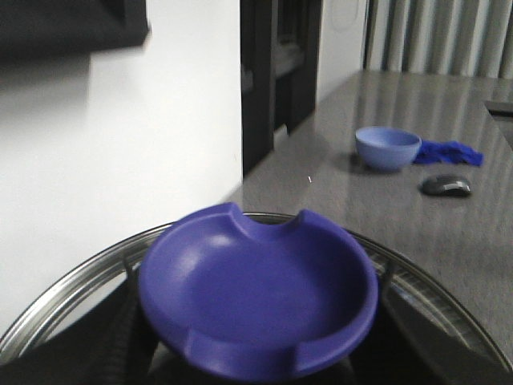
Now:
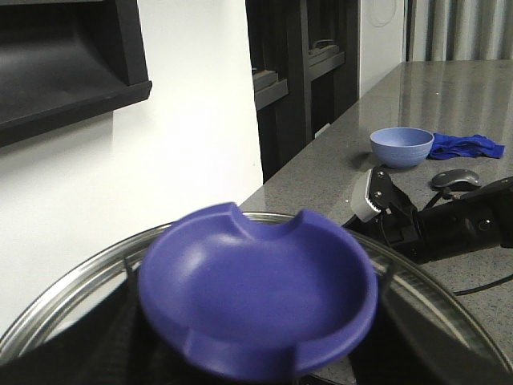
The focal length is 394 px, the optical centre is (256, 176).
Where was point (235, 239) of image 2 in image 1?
moved
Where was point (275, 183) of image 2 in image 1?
[256, 180]
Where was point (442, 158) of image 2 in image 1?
[424, 163]
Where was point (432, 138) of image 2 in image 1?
[419, 141]
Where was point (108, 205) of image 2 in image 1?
[77, 191]
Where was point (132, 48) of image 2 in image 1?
out of view
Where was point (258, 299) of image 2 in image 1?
moved
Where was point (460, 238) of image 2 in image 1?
moved
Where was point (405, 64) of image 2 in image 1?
[362, 72]
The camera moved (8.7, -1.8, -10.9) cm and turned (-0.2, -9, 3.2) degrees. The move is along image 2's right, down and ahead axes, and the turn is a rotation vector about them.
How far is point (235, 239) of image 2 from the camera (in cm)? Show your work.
Match in image 1: it moved, so can't triangulate
Depth ≈ 10.1 cm
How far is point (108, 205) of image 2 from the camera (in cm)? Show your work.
Match in image 1: (77, 191)
Lens distortion: small
With the camera's turn undone = (77, 191) rotated by (0.2, 9, -3.2) degrees = (148, 197)
Disparity in x = 148 - 108 = 40 px
Pixels from centre = 148 - 256 = -108 px
Depth = (focal length × move right - pixels from centre × move ahead) / disparity = (394 × 8.7 - (-108) × (-10.9)) / 40 = (3427.8 - 1177.2) / 40 = 2250.6 / 40 = 56.3 cm
